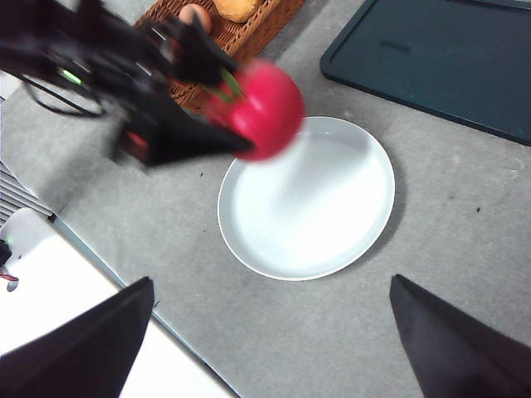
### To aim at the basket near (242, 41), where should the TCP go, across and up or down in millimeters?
36 left; 85 up

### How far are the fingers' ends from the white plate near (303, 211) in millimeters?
265

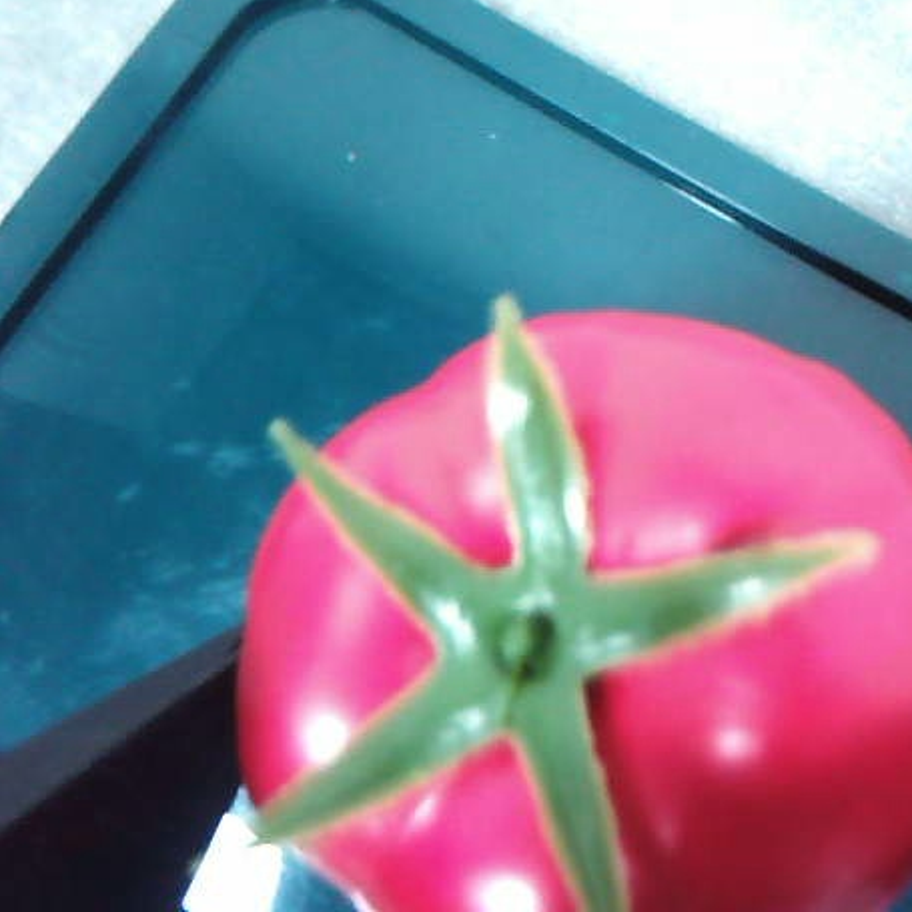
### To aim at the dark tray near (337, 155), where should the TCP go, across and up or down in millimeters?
46 left; 59 up

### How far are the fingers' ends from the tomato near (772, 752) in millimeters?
56

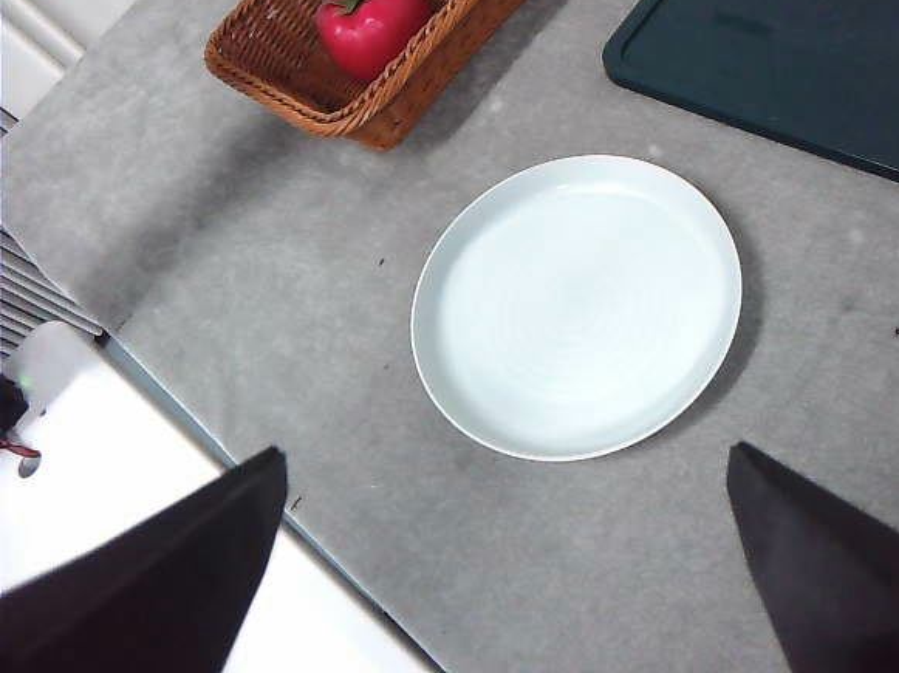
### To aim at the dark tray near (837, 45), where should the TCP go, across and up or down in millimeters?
193 right; 62 up

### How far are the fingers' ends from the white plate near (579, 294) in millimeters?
277

